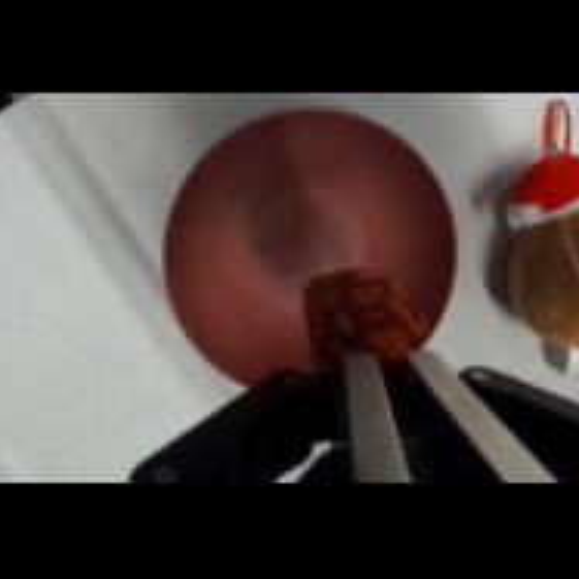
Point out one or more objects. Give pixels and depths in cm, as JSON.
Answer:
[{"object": "red ball", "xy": [360, 314], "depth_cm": 13.2}, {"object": "pink bowl", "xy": [311, 236], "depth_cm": 27.7}]

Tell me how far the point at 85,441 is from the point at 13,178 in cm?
21.4

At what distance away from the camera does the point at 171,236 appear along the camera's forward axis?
0.221 meters

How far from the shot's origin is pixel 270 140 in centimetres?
22.5

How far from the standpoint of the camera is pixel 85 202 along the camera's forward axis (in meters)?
0.268

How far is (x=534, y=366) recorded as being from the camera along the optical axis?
0.307m

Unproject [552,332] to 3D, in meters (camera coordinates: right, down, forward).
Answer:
(0.166, 0.027, 0.238)

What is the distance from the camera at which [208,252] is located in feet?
0.854

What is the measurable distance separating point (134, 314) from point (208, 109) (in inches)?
6.28

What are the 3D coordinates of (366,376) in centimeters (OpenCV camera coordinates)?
(2.1, 2.4, 10.4)

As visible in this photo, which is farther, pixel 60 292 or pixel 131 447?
pixel 131 447

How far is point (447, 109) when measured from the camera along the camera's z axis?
0.259 metres

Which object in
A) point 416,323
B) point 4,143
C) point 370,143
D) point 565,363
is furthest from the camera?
point 565,363

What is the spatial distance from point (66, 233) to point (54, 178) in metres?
0.039

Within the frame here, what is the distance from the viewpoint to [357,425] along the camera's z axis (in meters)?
0.083

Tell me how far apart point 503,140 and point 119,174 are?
0.271 metres

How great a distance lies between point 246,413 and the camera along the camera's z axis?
0.095 metres

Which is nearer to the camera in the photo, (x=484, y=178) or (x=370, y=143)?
(x=370, y=143)
